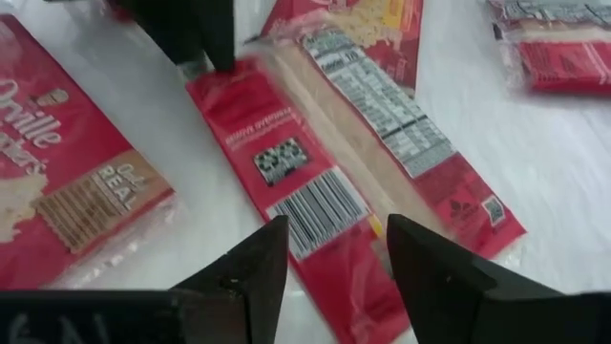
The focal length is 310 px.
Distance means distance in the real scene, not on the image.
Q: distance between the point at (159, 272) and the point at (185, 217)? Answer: approx. 2.6cm
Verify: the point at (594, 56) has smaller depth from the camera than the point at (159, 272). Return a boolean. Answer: false
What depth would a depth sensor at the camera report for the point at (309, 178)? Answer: approx. 14.2cm
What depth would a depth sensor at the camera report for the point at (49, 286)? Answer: approx. 11.7cm
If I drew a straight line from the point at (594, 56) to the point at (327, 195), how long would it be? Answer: approx. 21.8cm
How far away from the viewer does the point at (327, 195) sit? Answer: approx. 13.9cm
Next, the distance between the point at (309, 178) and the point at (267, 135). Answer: approx. 3.1cm
